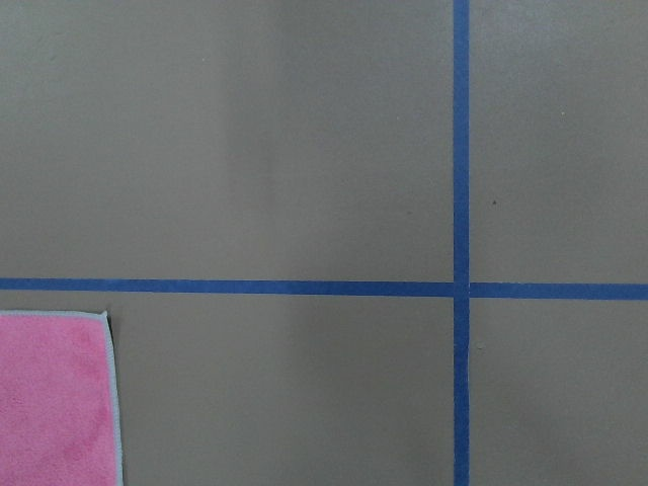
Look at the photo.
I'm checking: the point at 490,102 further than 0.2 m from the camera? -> Yep.
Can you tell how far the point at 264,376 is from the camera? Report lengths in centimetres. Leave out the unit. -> 34.8
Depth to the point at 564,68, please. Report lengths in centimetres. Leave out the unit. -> 29.4
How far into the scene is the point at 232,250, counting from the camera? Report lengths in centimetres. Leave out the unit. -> 35.1
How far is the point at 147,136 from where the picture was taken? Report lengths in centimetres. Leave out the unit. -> 36.6
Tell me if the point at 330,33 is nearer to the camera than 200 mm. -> Nope.
